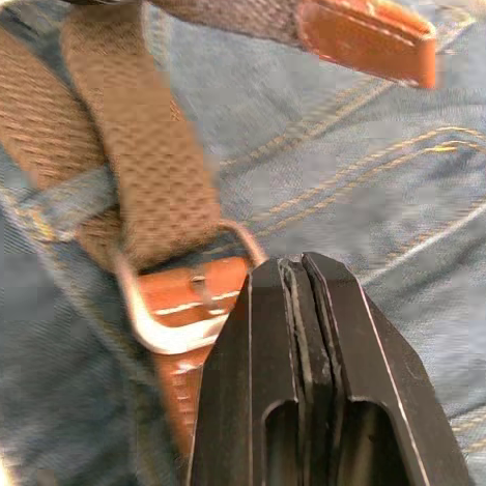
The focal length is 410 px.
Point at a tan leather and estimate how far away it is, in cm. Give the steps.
Location: (355, 29)
Endpoints: (298, 11), (435, 51)
Span in the image = √((435 − 298)² + (51 − 11)²) = 143 px
Actual span ≈ 3.6 cm
Distance from the camera = focal length × actual span ÷ span in the image = 410 × 3.6 ÷ 143 = 10.3 cm
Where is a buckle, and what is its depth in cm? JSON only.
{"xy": [164, 340], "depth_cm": 10.9}
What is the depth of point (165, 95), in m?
0.146
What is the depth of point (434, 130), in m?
0.181
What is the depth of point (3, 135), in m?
0.127
